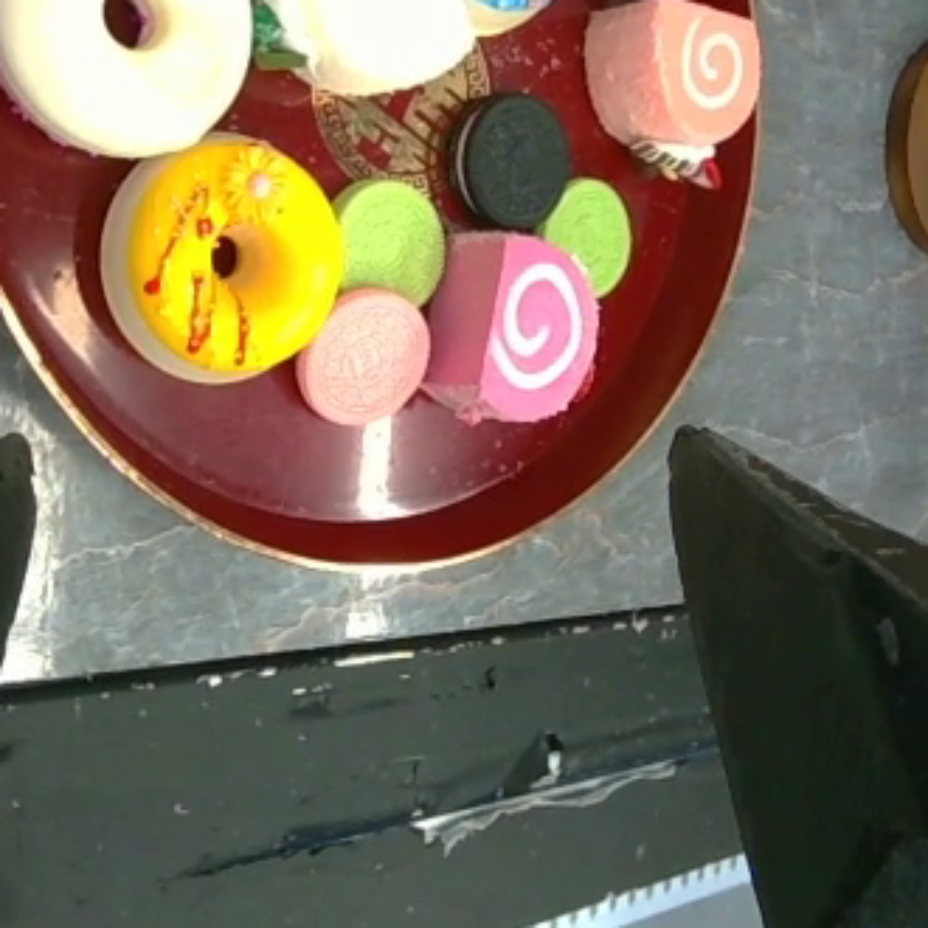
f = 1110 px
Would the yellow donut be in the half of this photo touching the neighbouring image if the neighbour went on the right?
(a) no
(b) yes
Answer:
(a)
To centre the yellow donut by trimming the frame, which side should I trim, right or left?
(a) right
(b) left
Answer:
(a)
